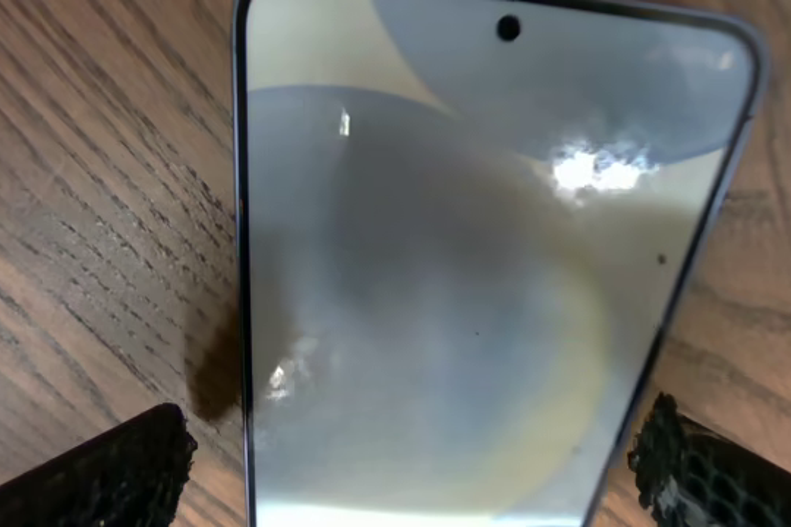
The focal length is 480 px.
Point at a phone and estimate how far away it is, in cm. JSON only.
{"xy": [489, 141], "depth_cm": 7.9}
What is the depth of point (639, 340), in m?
0.095
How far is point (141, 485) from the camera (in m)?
0.082
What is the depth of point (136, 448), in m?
0.079
